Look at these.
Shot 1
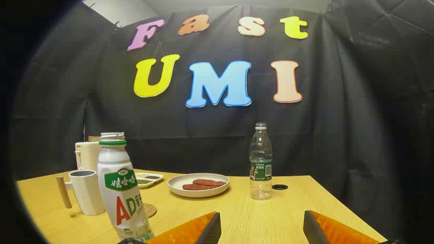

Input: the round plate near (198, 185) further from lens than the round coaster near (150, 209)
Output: Yes.
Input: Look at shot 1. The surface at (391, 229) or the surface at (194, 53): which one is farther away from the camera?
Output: The surface at (194, 53).
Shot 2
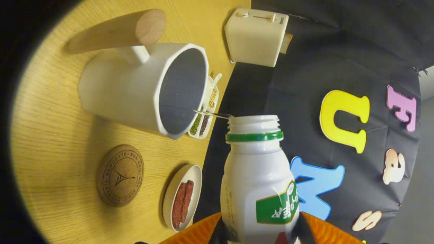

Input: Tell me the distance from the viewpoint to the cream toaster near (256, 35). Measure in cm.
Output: 51.1 cm.
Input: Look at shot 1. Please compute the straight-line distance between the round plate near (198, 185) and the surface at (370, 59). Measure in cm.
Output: 90.8 cm.
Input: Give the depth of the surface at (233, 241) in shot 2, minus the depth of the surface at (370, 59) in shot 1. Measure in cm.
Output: -39.5 cm.
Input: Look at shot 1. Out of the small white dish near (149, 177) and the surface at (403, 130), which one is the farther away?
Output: The small white dish near (149, 177).
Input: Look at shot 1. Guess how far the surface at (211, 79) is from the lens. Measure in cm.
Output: 98.1 cm.
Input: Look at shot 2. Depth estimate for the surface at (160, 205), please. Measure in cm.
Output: 35.0 cm.
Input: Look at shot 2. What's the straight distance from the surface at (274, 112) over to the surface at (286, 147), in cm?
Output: 19.8 cm.
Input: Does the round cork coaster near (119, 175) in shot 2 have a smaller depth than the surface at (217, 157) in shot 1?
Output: Yes.
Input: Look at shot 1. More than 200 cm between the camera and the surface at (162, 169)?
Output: No.
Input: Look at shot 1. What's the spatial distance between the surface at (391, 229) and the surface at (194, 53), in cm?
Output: 147.0 cm.
